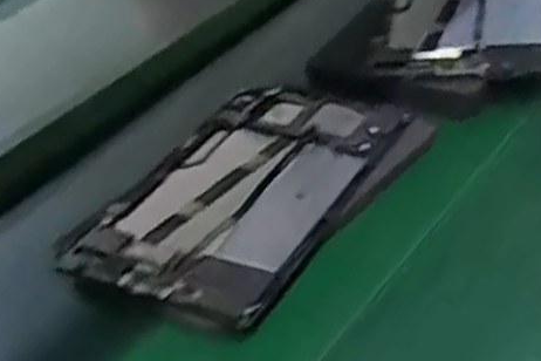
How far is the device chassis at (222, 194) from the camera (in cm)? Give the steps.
Opposite edges: (57, 266), (435, 126)
Physical size ~ 29.1 cm
Size in pixels = sqrt((435 - 57)**2 + (266 - 126)**2) = 403 px
Focal length ~ 810 px
Depth = focal length * physical size / size in pixels = 810 * 29.1 / 403 = 58.5 cm
